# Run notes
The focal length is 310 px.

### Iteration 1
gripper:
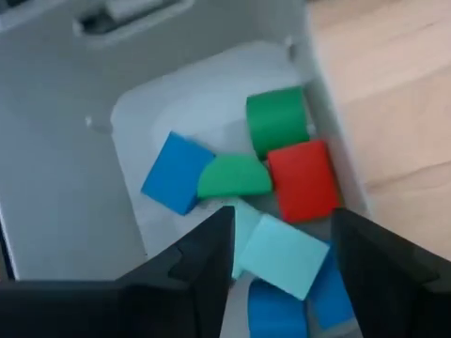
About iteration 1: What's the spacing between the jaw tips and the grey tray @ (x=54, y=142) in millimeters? 124

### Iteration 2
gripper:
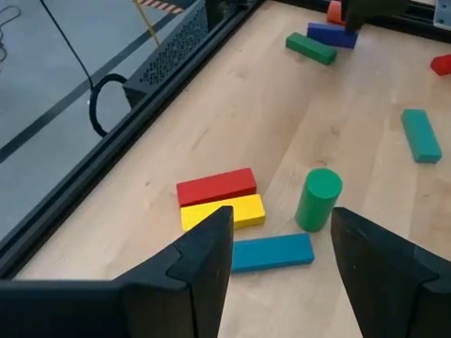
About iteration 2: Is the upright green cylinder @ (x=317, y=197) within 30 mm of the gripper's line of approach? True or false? false

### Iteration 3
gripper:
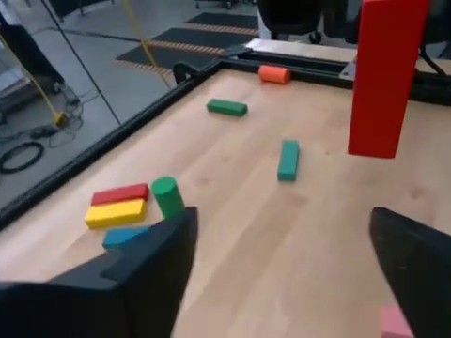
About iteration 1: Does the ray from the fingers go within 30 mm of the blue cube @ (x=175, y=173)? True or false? false
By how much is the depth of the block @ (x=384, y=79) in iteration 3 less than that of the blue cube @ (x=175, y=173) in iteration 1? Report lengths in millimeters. 26
